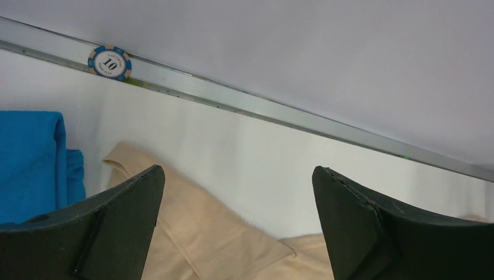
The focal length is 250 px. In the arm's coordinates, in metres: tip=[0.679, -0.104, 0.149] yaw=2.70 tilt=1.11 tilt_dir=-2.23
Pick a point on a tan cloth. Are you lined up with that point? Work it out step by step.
Tan cloth: at (208, 247)
Spot straight below the gripper: (197, 179)
Gap right in the picture ≈ 0.014 m
Gap up in the picture ≈ -0.067 m
Picture right, in the arm's axes = (cos(yaw), sin(yaw)) = (cos(2.70), sin(2.70)) = (-0.904, 0.427)
Picture up, in the arm's axes = (-sin(yaw), cos(yaw)) = (-0.427, -0.904)
Move = gap right · picture right + gap up · picture up = 0.014 · (-0.904, 0.427) + (-0.067) · (-0.427, -0.904) = (0.016, 0.067) m
Goal = tip + move = (0.679, -0.104) + (0.016, 0.067) = (0.695, -0.037) m
Length of the move = √(0.016² + 0.067²) = 0.069 m
Lined up (within 0.02 m)? 0.069 ≥ 0.02, so no
